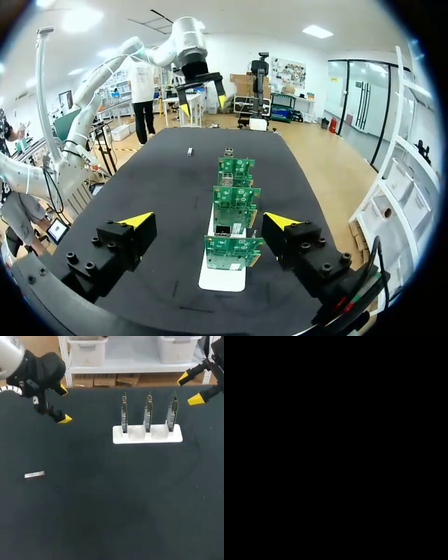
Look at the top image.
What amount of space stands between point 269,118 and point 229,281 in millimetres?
3861

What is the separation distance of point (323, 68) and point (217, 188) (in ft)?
17.87

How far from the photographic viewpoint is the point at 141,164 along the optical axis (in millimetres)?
508

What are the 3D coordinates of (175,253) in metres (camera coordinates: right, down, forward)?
(-0.076, 0.178, 0.244)

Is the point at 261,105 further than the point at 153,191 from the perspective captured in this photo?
Yes

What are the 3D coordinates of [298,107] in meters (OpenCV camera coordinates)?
(2.626, -1.729, 3.890)

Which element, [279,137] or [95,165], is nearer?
[95,165]

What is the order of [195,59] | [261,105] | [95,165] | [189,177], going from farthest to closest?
[261,105] → [95,165] → [189,177] → [195,59]

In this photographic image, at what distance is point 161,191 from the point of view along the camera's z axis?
0.40 metres

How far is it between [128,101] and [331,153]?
15.869ft

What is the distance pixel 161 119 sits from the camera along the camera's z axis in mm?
3809

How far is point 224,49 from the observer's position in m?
3.36

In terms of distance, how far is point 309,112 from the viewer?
390.0 cm

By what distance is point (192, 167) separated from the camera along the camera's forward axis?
49.7 centimetres

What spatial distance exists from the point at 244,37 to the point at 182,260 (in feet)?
15.85

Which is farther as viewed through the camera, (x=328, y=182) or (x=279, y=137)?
(x=328, y=182)

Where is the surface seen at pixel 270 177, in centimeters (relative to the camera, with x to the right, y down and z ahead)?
(18.0, 4.6, 44.9)

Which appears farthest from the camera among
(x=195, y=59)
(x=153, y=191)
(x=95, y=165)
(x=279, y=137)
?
(x=279, y=137)

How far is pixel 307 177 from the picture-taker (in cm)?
162.5

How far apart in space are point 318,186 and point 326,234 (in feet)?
5.11

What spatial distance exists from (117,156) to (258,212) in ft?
8.38

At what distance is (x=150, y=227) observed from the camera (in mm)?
89

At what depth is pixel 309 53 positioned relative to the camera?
288.1 centimetres
